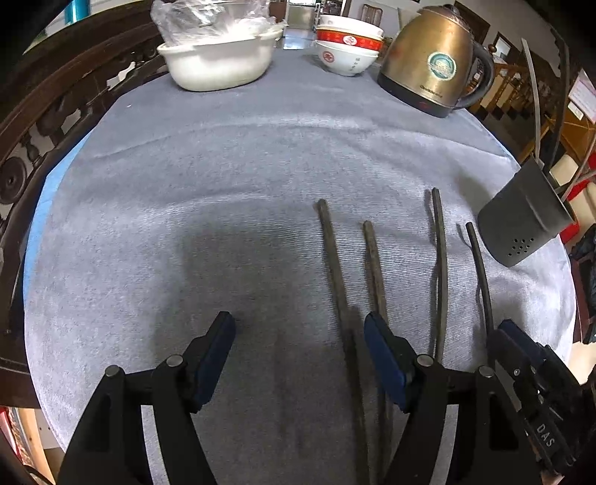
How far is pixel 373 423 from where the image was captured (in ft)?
0.34

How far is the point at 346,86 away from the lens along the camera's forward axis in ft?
0.91

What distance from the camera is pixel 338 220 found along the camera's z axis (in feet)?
0.52

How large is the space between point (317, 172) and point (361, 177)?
3.9 cm

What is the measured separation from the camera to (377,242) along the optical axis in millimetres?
155

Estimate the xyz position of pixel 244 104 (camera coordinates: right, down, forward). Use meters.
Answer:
(-0.062, -0.179, 0.220)

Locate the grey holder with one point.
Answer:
(522, 220)

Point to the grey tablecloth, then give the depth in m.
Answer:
(224, 179), 0.165 m

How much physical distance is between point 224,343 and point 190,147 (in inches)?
6.92

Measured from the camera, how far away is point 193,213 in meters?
0.15

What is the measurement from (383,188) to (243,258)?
0.422ft

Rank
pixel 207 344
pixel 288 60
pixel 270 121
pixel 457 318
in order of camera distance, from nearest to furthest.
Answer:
pixel 207 344 < pixel 457 318 < pixel 270 121 < pixel 288 60

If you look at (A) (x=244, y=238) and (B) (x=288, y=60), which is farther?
(B) (x=288, y=60)

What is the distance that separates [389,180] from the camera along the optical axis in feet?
0.61

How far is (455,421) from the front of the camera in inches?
4.03

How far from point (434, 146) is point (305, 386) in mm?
302

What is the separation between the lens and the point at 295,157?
0.18 metres

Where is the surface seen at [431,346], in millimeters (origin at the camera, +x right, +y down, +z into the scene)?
(90, 60, 127)

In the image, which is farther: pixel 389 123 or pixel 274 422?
pixel 389 123
